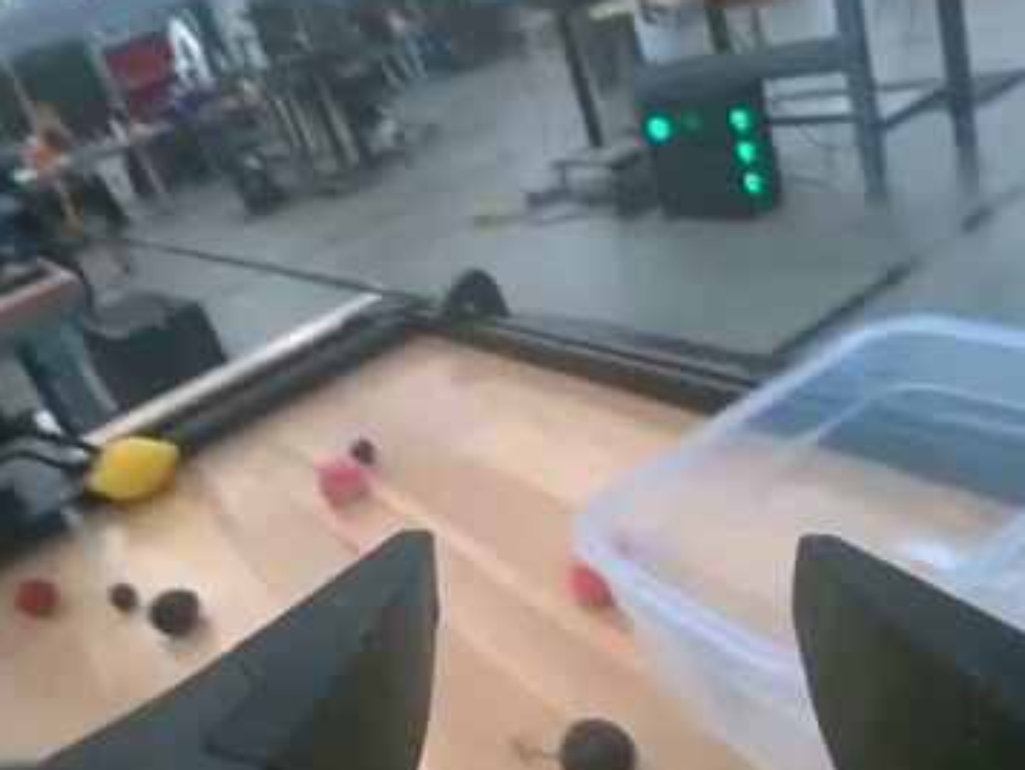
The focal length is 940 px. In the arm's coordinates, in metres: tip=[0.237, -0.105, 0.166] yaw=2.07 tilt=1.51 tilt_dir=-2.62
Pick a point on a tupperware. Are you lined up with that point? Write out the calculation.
Tupperware: at (920, 518)
Spot straight below the gripper: below the picture
Offset right in the picture ≈ 0.095 m
Offset up in the picture ≈ 0.242 m
Picture right, in the arm's axes = (cos(yaw), sin(yaw)) = (cos(2.07), sin(2.07)) = (-0.479, 0.878)
Picture up, in the arm's axes = (-sin(yaw), cos(yaw)) = (-0.878, -0.479)
Move = offset right · picture right + offset up · picture up = 0.095 · (-0.479, 0.878) + 0.242 · (-0.878, -0.479) = (-0.258, -0.033) m
New position = tip + move = (0.237, -0.105) + (-0.258, -0.033) = (-0.021, -0.138) m
Length of the move = √((-0.258)² + (-0.033)²) = 0.260 m
Lined up (within 0.02 m)? 0.260 ≥ 0.02, so no
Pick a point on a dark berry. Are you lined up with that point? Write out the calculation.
Dark berry: at (601, 754)
Spot straight below the gripper: below the picture
Offset right in the picture ≈ -0.043 m
Offset up in the picture ≈ 0.144 m
Picture right, in the arm's axes = (cos(yaw), sin(yaw)) = (cos(2.07), sin(2.07)) = (-0.479, 0.878)
Picture up, in the arm's axes = (-sin(yaw), cos(yaw)) = (-0.878, -0.479)
Move = offset right · picture right + offset up · picture up = -0.043 · (-0.479, 0.878) + 0.144 · (-0.878, -0.479) = (-0.106, -0.107) m
New position = tip + move = (0.237, -0.105) + (-0.106, -0.107) = (0.131, -0.212) m
Length of the move = √((-0.106)² + (-0.107)²) = 0.151 m
Lined up (within 0.02 m)? 0.151 ≥ 0.02, so no
